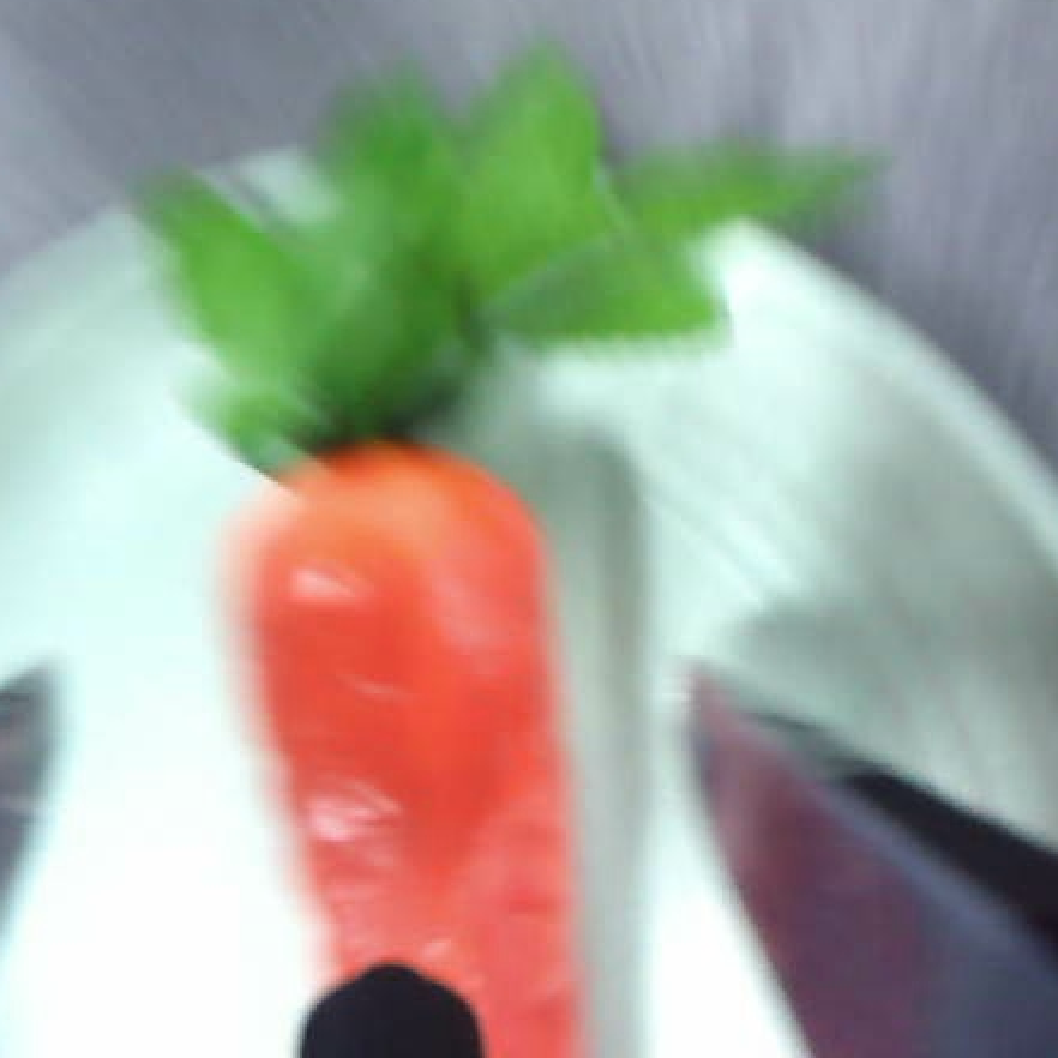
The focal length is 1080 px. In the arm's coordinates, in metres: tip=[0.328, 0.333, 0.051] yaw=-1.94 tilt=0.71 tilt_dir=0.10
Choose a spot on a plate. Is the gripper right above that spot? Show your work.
Plate: at (790, 507)
Where the gripper would land: (373, 687)
Offset right in the image: about 0.050 m
Offset up in the image: about 0.026 m
Image right, in the arm's axes = (cos(yaw), sin(yaw)) = (cos(-1.94), sin(-1.94)) = (-0.361, -0.933)
Image up, in the arm's axes = (-sin(yaw), cos(yaw)) = (0.933, -0.361)
Move = offset right * image right + offset up * image up = 0.050 * (-0.361, -0.933) + 0.026 * (0.933, -0.361) = (0.006, -0.056) m
New position = tip + move = (0.328, 0.333) + (0.006, -0.056) = (0.334, 0.277) m
Length of the move = sqrt(0.006^2 + (-0.056)^2) = 0.056 m
Lined up (within 0.02 m)? 0.056 >= 0.02, so no
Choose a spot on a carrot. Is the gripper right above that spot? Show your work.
Carrot: at (481, 231)
Where the gripper would land: (373, 687)
Offset right in the image: about 0.018 m
Offset up in the image: about 0.054 m
Image right, in the arm's axes = (cos(yaw), sin(yaw)) = (cos(-1.94), sin(-1.94)) = (-0.361, -0.933)
Image up, in the arm's axes = (-sin(yaw), cos(yaw)) = (0.933, -0.361)
Move = offset right * image right + offset up * image up = 0.018 * (-0.361, -0.933) + 0.054 * (0.933, -0.361) = (0.044, -0.036) m
New position = tip + move = (0.328, 0.333) + (0.044, -0.036) = (0.372, 0.297) m
Length of the move = sqrt(0.044^2 + (-0.036)^2) = 0.057 m
Lined up (within 0.02 m)? 0.057 >= 0.02, so no
